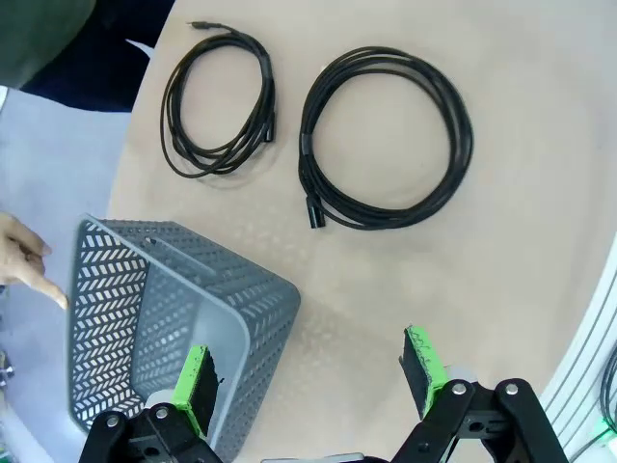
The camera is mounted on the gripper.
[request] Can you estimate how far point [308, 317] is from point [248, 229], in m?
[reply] Roughly 0.11 m.
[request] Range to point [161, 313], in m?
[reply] Roughly 0.42 m.
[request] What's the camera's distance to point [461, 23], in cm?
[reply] Roughly 28 cm.
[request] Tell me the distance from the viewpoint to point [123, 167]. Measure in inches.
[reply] Roughly 16 in.
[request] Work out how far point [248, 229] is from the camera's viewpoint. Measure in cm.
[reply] Roughly 37 cm.
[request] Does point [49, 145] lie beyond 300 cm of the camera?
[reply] No.
